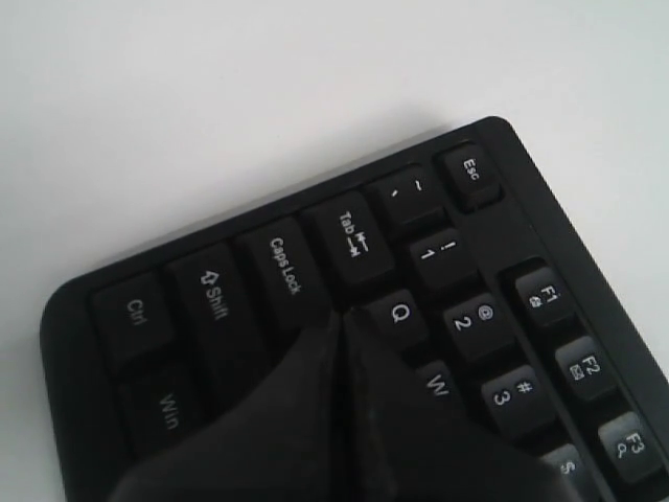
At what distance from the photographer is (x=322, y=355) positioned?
92 mm

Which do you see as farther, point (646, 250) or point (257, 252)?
point (646, 250)

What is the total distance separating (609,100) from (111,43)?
0.542 feet

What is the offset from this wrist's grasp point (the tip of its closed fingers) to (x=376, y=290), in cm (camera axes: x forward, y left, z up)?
(1.0, -0.9, 1.9)

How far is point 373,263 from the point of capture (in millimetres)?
131

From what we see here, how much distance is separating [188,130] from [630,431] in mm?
143

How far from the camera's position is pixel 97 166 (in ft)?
0.505

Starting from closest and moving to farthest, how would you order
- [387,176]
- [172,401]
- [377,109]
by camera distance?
[172,401] < [387,176] < [377,109]

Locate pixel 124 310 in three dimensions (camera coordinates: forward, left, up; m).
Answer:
(0.126, 0.051, -0.019)

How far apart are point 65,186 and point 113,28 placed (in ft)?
0.185

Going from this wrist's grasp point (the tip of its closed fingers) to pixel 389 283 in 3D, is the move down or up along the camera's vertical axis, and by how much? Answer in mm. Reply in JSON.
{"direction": "up", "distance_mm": 20}

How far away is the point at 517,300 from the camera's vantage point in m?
0.130

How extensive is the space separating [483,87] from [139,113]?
111 millimetres

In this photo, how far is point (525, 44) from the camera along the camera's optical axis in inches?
7.07

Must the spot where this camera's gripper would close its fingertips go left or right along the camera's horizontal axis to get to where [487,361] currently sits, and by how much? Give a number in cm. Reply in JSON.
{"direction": "right", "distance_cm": 3.6}

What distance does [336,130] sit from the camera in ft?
0.537

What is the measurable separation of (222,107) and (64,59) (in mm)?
52

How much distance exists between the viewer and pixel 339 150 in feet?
0.530

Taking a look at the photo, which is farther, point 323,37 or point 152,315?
point 323,37

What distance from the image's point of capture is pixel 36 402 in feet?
0.434

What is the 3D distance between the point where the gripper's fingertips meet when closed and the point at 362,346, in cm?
2.8

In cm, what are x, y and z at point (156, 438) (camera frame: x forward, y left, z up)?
(11.7, 4.0, -4.7)

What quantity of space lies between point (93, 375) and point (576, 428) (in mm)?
114

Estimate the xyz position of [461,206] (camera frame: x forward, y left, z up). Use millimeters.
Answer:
(139, -34, 6)

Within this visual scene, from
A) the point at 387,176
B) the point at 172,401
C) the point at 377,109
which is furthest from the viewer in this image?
the point at 377,109

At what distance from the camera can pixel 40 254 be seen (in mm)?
144

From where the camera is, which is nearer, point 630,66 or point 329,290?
point 329,290
